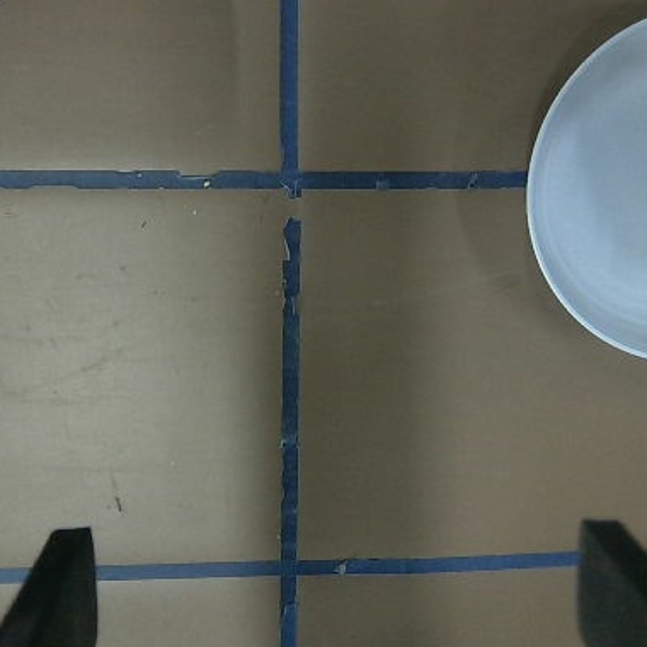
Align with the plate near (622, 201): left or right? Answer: right
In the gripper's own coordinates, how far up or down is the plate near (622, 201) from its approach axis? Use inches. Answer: up by 2.2
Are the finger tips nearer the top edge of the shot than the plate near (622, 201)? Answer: no
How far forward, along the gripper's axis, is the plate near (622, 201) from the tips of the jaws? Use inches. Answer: 12.3
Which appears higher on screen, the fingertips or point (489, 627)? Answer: the fingertips
